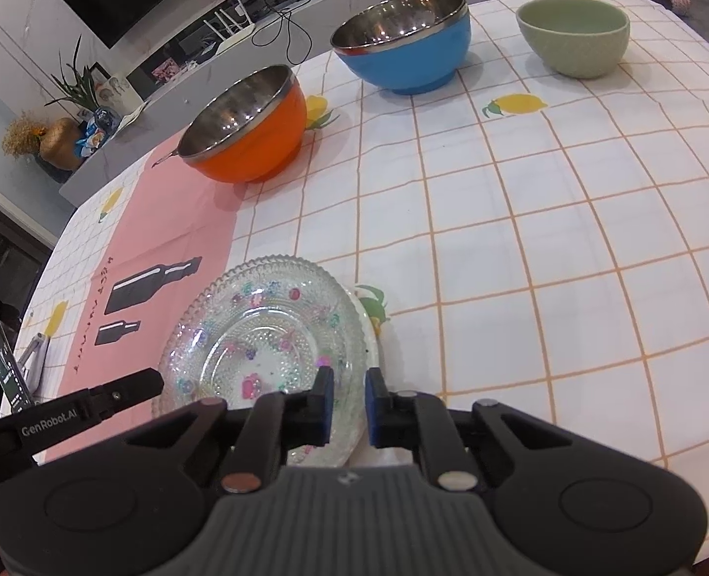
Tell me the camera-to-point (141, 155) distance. 1703 millimeters
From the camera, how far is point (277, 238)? 281 millimeters
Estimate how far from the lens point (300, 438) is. 91 millimeters
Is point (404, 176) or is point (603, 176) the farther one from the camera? Point (404, 176)
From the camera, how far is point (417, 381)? 178 millimeters
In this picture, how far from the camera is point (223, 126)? 330 millimeters
